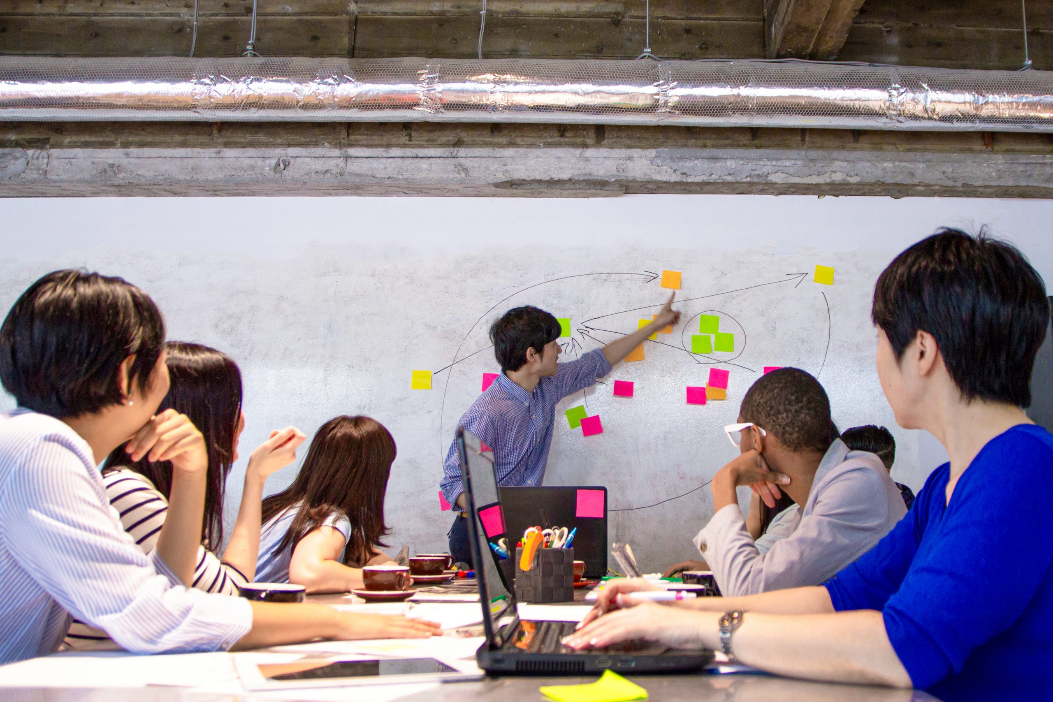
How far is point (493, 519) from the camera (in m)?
1.461
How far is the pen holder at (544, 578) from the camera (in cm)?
150.2
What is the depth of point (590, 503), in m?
1.929
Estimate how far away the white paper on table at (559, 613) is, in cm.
131.5
